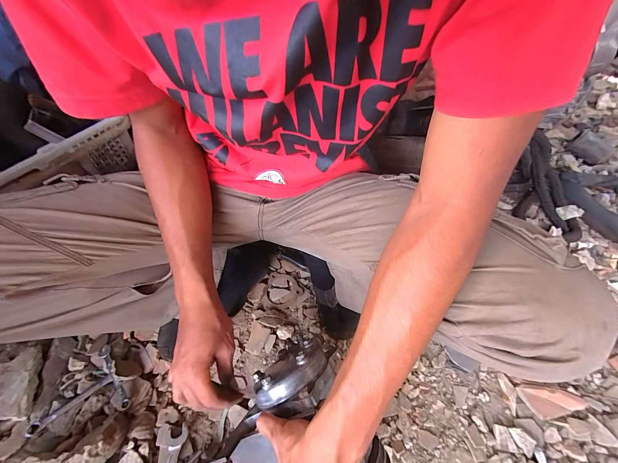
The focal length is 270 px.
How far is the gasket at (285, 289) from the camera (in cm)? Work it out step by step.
Edge pixels: (265, 292), (303, 292)
Actual size across the line of sight: about 8.6 cm
Apparent size = 303 - 265 = 38 px
Depth = focal length * actual size / apparent size = 270 * 8.6 / 38 = 61.1 cm
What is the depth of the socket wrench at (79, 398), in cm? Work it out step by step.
Edge pixels: (110, 346), (25, 437)
Actual size across the line of sight: about 21.2 cm
Apparent size = sqrt((110 - 25)^2 + (437 - 346)^2) = 125 px
Depth = focal length * actual size / apparent size = 270 * 21.2 / 125 = 45.8 cm
